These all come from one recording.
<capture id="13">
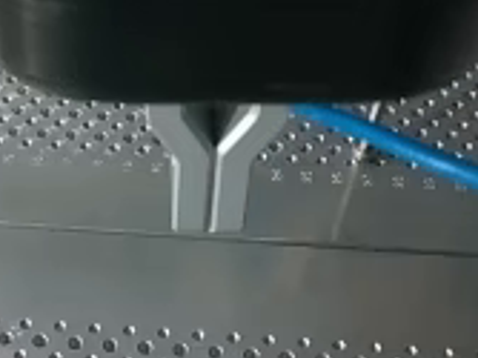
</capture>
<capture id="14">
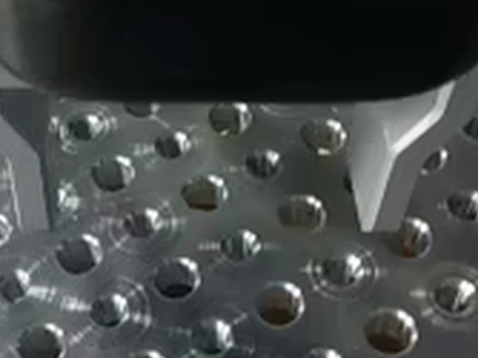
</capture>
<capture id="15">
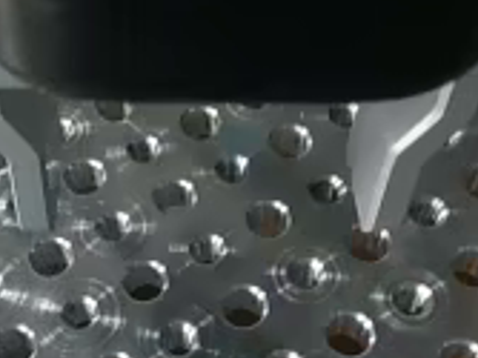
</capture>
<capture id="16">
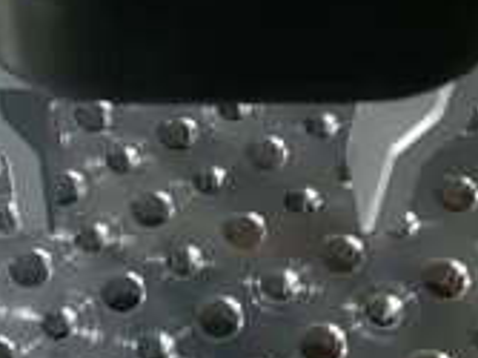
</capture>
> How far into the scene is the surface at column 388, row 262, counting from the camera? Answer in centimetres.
The surface at column 388, row 262 sits 17.9 cm from the camera.
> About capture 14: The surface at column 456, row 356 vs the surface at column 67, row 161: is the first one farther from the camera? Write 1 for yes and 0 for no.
0
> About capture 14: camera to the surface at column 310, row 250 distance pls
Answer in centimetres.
Measured from the camera, the surface at column 310, row 250 is 17.0 cm away.
